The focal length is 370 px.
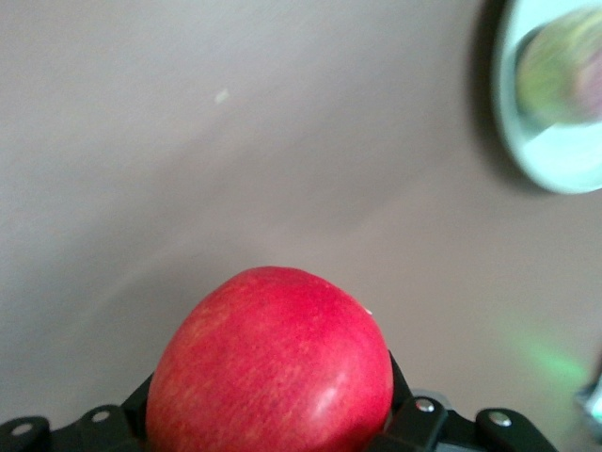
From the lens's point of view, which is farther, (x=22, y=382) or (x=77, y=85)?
(x=22, y=382)

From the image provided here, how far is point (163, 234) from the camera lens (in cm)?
23.6

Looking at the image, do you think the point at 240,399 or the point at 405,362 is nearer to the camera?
the point at 240,399

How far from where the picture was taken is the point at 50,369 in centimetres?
24.2

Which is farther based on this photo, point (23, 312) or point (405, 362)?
point (405, 362)

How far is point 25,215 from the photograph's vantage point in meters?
0.21

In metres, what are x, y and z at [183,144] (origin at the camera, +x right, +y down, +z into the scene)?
(-0.073, -0.051, 0.222)

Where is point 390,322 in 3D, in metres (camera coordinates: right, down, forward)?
(0.078, 0.085, 0.326)

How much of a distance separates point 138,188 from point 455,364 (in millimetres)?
343

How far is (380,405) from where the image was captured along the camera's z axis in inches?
4.17

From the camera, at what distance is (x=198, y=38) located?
20.6 cm

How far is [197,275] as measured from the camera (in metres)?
0.25

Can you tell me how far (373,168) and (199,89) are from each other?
13.1 cm

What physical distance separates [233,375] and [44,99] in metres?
0.19

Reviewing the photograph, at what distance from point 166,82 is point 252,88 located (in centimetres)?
5.0

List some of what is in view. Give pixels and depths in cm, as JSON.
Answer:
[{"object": "red apple", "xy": [271, 362], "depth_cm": 9.5}]

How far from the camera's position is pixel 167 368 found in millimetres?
105

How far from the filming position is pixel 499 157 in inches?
11.85
